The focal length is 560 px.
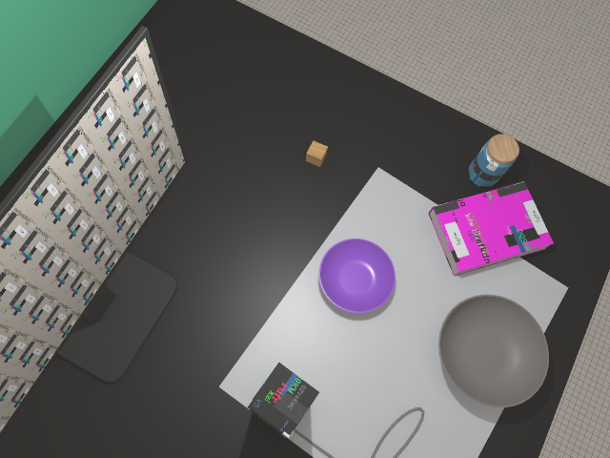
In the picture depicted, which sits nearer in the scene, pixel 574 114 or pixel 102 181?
pixel 102 181

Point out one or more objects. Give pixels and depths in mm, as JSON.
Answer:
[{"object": "jar", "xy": [494, 160], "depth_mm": 1070}, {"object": "book", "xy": [489, 228], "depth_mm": 1100}, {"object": "bowl", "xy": [356, 275], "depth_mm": 1086}, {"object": "cube", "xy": [316, 154], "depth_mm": 1139}]

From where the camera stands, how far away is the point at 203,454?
3.172ft

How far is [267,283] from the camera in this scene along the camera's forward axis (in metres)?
1.076

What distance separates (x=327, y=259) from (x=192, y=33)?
605 mm

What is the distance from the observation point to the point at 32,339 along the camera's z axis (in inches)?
31.47

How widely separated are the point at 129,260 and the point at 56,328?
235mm

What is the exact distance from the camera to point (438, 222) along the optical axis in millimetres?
1106

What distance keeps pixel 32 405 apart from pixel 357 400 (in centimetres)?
56.7

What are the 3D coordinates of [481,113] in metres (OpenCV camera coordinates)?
(0.726, -0.476, 2.320)

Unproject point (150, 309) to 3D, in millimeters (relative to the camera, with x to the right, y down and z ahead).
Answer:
(-284, 148, 1037)

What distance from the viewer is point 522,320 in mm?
1040

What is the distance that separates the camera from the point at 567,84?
239.2 centimetres

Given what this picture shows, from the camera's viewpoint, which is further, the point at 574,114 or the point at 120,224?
the point at 574,114

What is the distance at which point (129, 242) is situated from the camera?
3.128 ft

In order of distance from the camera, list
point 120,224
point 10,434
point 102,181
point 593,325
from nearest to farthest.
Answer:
point 102,181 → point 120,224 → point 10,434 → point 593,325

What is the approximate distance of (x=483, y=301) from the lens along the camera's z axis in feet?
3.427

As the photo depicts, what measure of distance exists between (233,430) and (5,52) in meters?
0.753
